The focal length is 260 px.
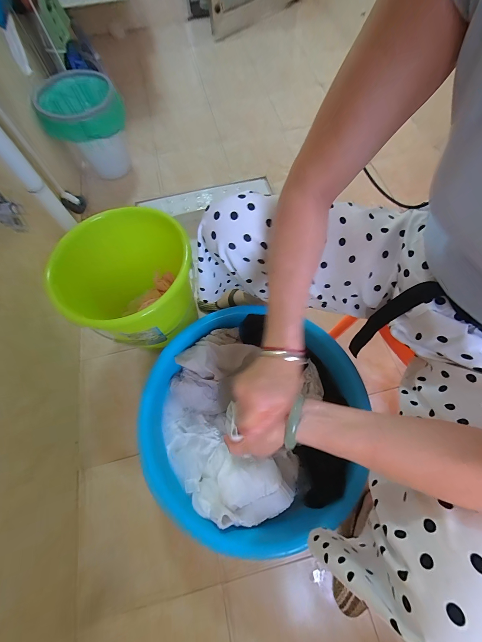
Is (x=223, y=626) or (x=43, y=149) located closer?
(x=223, y=626)

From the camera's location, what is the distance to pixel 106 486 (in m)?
0.649

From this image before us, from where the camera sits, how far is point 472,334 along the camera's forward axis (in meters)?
0.325

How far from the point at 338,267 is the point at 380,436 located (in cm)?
25.2

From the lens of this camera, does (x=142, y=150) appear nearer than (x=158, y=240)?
No

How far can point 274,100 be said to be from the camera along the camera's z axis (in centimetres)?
122.6

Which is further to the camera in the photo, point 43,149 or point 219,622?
point 43,149

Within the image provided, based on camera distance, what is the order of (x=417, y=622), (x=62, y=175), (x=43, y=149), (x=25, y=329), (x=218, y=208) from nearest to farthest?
(x=417, y=622)
(x=218, y=208)
(x=25, y=329)
(x=43, y=149)
(x=62, y=175)

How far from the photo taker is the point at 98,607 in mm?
556

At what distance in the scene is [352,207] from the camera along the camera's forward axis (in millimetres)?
413

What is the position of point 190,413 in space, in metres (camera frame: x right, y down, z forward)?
(-0.123, 0.225, 0.622)

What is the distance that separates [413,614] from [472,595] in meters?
0.053

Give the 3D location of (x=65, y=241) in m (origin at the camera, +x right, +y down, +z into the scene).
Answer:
(-0.420, -0.192, 0.618)

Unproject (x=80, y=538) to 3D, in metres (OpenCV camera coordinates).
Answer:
(-0.372, 0.505, 0.598)

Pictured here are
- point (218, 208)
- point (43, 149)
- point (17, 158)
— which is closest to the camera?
point (218, 208)

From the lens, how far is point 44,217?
0.760 meters

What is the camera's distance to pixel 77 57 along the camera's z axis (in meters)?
1.036

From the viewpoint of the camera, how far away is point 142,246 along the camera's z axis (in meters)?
0.726

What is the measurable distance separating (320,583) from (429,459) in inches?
21.81

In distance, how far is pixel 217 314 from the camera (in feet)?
2.135

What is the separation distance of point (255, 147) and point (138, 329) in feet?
3.223

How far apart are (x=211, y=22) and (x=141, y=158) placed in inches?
52.08

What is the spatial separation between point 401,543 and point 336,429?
11.7 centimetres
